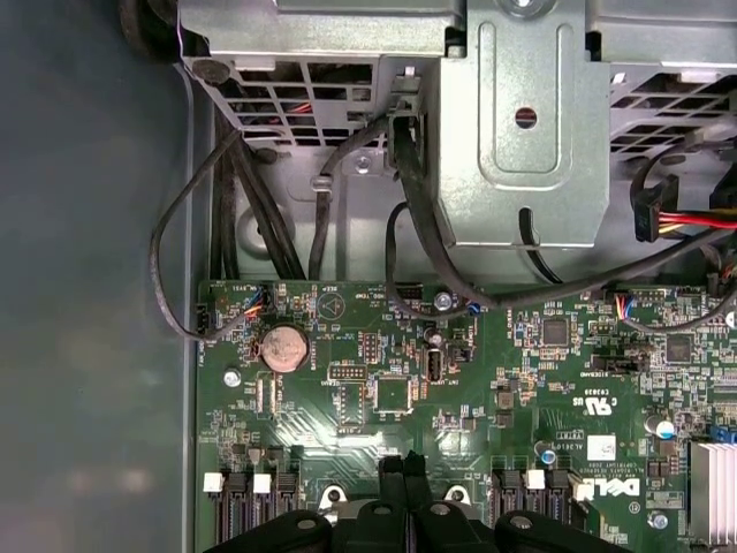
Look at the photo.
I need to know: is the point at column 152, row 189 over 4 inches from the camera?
Yes

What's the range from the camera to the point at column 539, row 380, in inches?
8.2 inches, roughly.

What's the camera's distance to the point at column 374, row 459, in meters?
The depth is 0.206 meters.

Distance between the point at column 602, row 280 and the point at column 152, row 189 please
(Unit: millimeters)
roughly 188 millimeters

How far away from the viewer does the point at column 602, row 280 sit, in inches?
7.8 inches.

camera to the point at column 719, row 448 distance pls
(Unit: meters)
Looks like 0.199 meters.

